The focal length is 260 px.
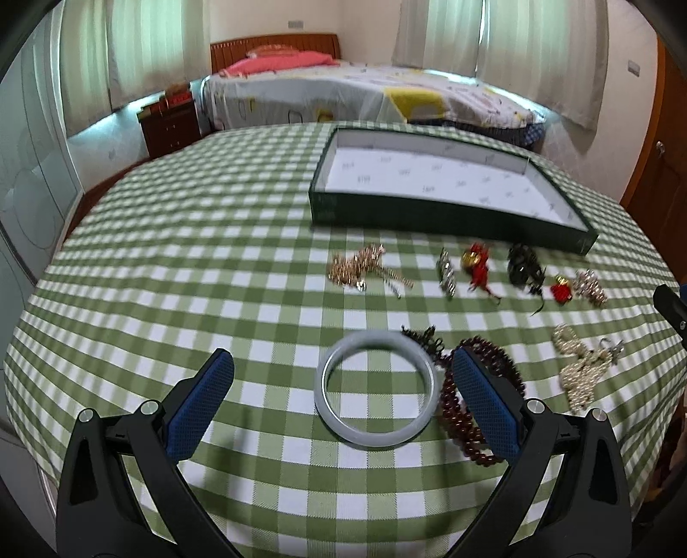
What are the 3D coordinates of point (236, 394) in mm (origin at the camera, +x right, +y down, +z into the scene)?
(-61, 66, 131)

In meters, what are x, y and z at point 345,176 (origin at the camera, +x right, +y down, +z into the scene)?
(0.002, -0.118, 0.296)

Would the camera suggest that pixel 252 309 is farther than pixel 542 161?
No

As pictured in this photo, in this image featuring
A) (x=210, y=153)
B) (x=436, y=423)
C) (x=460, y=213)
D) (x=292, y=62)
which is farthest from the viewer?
(x=292, y=62)

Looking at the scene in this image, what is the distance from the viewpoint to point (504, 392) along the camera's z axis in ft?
0.237

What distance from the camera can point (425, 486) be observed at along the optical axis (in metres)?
0.097

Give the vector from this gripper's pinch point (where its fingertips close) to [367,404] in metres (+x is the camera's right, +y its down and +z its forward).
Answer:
(0.013, 0.034, 0.000)

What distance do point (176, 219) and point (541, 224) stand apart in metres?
0.379

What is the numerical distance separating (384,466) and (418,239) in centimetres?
17.8

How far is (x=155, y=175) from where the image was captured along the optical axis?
34.7cm

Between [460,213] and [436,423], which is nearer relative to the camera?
[436,423]

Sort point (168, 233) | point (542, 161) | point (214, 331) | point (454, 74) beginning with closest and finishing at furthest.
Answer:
1. point (214, 331)
2. point (168, 233)
3. point (542, 161)
4. point (454, 74)

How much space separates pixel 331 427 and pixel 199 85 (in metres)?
2.437

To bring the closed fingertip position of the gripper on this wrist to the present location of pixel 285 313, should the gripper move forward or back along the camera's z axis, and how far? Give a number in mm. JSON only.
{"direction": "forward", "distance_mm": 39}

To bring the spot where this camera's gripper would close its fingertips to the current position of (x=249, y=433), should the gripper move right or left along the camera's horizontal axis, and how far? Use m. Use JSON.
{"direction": "left", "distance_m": 0.050}

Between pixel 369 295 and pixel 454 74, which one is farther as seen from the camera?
pixel 454 74

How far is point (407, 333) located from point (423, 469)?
0.083 metres

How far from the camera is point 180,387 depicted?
74mm

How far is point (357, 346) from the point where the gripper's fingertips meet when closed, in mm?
25

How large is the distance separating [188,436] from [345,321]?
118 millimetres

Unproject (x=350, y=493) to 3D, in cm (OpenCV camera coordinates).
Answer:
(0.3, 10.4, 9.6)

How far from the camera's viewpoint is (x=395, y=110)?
514mm

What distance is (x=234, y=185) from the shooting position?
0.292 m

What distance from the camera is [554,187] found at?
0.274 m

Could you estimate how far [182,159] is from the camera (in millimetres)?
384

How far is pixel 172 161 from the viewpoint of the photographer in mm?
380

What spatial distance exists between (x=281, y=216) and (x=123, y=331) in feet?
0.584
